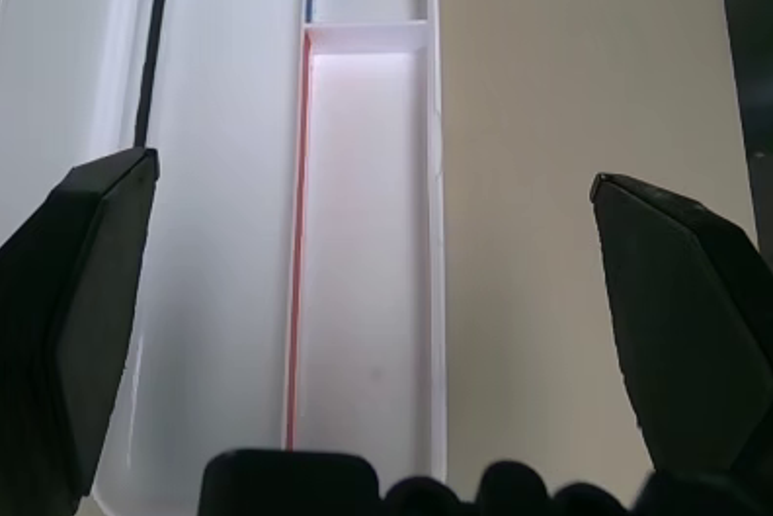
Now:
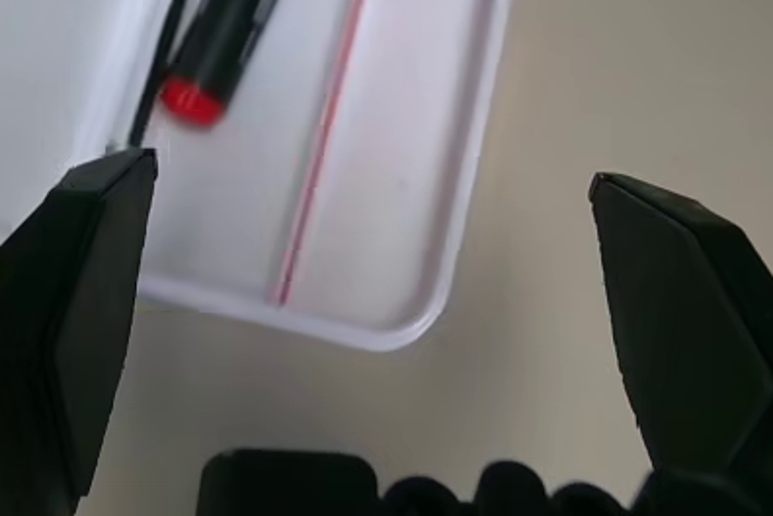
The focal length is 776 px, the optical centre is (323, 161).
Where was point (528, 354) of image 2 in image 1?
hidden
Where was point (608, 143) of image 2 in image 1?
[565, 271]
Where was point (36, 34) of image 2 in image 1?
hidden
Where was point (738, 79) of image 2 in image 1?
[671, 181]
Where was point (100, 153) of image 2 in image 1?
hidden
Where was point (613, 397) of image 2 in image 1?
out of view
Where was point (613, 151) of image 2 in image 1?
[572, 277]
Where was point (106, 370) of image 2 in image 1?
on the gripper
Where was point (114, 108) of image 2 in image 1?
hidden
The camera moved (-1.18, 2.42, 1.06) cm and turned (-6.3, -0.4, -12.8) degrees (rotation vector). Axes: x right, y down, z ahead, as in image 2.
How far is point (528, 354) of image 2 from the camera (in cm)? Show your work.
Match in image 1: hidden, so can't triangulate
Estimated depth ≈ 17.7 cm
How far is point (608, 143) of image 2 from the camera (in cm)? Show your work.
Match in image 1: (565, 271)
Lens distortion: small
Without the rotation = (565, 271) rotated by (6.3, 0.4, 12.8) degrees = (547, 237)
Disparity in y = 237 − 143 = 94 px
Pixels from centre = 237 − 161 = 76 px
Depth = (focal length × move down − pixels from centre × move ahead) / disparity = (776 × 2.42 − 76 × 1.06) / 94 = (1877.92 − 80.56) / 94 = 1797.36 / 94 = 19.1 cm
